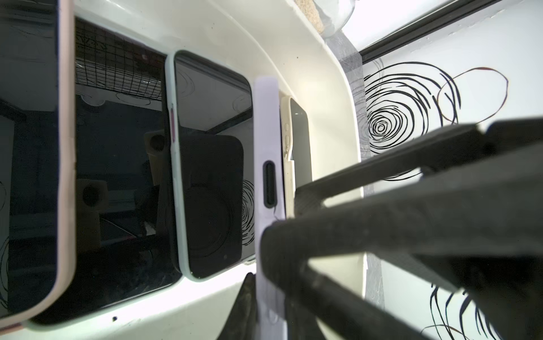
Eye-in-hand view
Operator: Tell me whether the spot at (301, 55) is closer to the camera than the spot at (191, 15).
Robot: No
Operator: I'd like the distance from the camera to the spot at (294, 17).
Robot: About 6.3 in
Operator: Distance of the spot at (181, 98) from the lens?
Robot: About 5.0 in
Operator: Estimate the camera's range to the spot at (226, 51).
Robot: About 7.1 in
Operator: how far away is the spot at (191, 15) from the spot at (456, 301)
Robot: About 28.3 in
Operator: camera to the spot at (456, 301) distance pls
Robot: About 17.8 in
